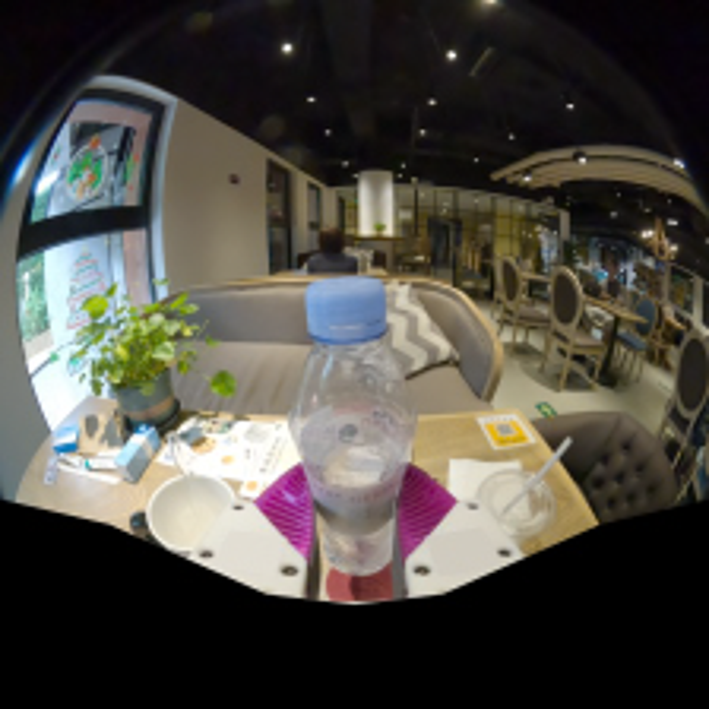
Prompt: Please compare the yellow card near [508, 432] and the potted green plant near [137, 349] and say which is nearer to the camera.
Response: The potted green plant, I think.

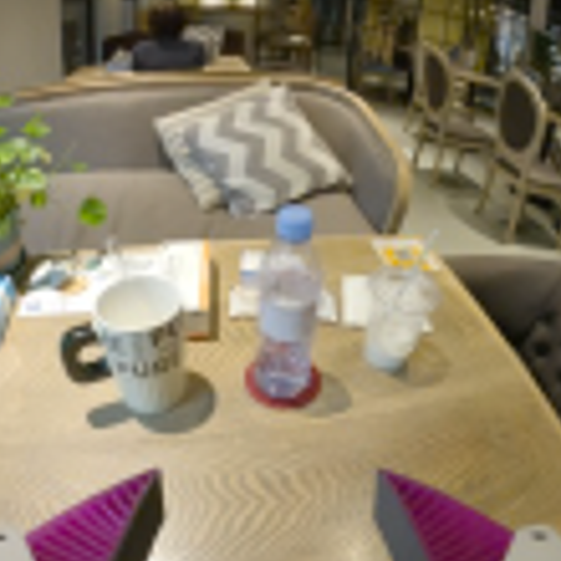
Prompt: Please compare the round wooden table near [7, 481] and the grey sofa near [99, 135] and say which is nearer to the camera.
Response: The round wooden table, I think.

